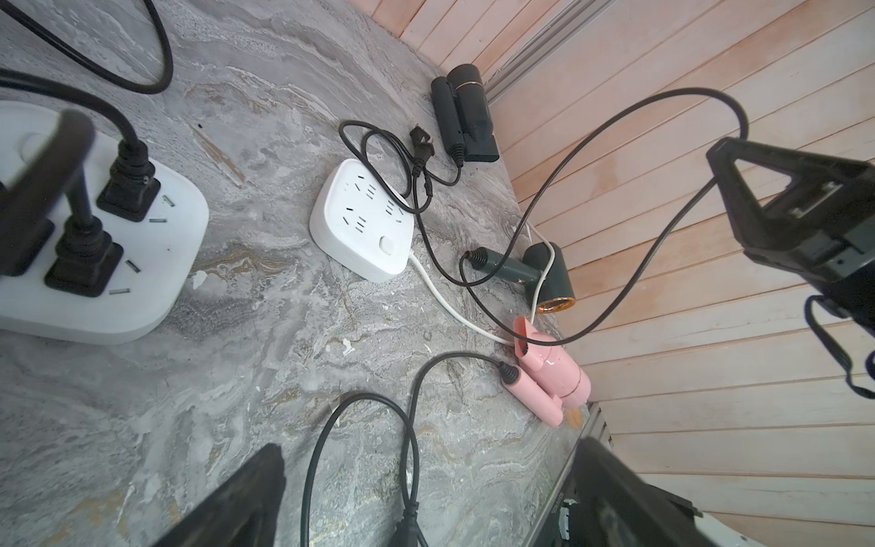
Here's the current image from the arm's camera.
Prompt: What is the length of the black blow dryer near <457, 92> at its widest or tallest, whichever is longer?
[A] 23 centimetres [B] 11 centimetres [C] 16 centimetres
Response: C

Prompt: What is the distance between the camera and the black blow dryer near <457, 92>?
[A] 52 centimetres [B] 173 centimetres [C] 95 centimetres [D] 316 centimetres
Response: A

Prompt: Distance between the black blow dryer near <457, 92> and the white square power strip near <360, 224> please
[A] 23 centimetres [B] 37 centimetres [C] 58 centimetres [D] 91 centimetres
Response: B

